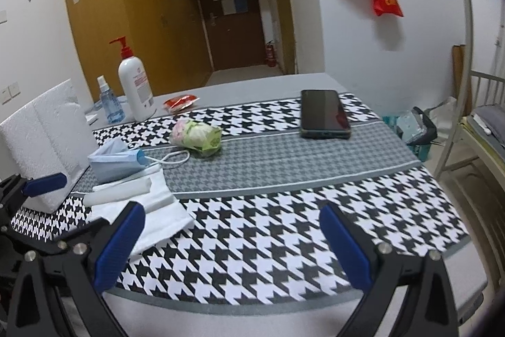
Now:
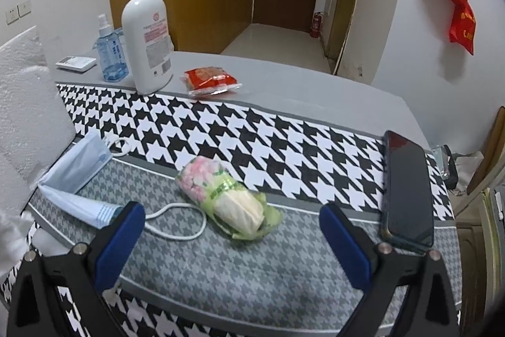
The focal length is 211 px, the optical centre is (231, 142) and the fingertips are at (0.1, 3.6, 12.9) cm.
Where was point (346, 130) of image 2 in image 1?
[272, 100]
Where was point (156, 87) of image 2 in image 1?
[147, 116]
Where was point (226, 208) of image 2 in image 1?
[195, 134]
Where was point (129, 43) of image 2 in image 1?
[126, 88]
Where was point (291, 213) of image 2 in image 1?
[237, 140]
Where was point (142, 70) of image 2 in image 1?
[137, 106]
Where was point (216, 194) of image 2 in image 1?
[189, 130]
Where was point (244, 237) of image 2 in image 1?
[207, 147]
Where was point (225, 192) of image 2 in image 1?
[193, 127]
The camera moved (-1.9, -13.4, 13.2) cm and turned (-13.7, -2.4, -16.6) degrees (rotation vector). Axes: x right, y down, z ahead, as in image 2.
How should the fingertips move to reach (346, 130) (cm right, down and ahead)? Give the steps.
Same point in image 1: (272, 100)
Lens distortion: significant, but it mostly cancels in the depth
With the camera's turn undone = (272, 100) rotated by (13.7, 2.4, 16.6) degrees = (303, 60)
Disparity in y = 60 - 130 = -70 px
Pixels from centre = 60 - 142 = -82 px
Depth = (focal length * move down - pixels from centre * move ahead) / disparity = (211 * (-13.4) - (-82) * 13.2) / (-70) = (-2827.4 - (-1082.4)) / (-70) = -1745 / (-70) = 24.9 cm
Right of the camera: about 15.2 cm
Down from the camera: about -1.7 cm
Offset = (right, down, depth) - fingertips = (15.2, -1.7, 24.9) - (0.1, 3.6, 12.9) = (15.1, -5.3, 12.0) cm
Between the fingers? no
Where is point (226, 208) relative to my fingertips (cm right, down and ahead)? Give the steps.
Same point in image 1: (195, 134)
Lens distortion: small
With the camera's turn undone = (195, 134) rotated by (13.7, 2.4, 16.6) degrees = (214, 74)
Disparity in y = 74 - 208 = -134 px
Pixels from centre = 74 - 142 = -68 px
Depth = (focal length * move down - pixels from centre * move ahead) / disparity = (211 * (-13.4) - (-68) * 13.2) / (-134) = (-2827.4 - (-897.6)) / (-134) = -1929.8 / (-134) = 14.4 cm
Right of the camera = (x - centre x) * depth / focal length = (226 - 231) * 14.4 / 211 = -0.3 cm
Down from the camera = (y - centre y) * depth / focal length = (208 - 142) * 14.4 / 211 = 4.5 cm
Offset = (right, down, depth) - fingertips = (-0.3, 4.5, 14.4) - (0.1, 3.6, 12.9) = (-0.4, 0.9, 1.5) cm
Between the fingers? maybe
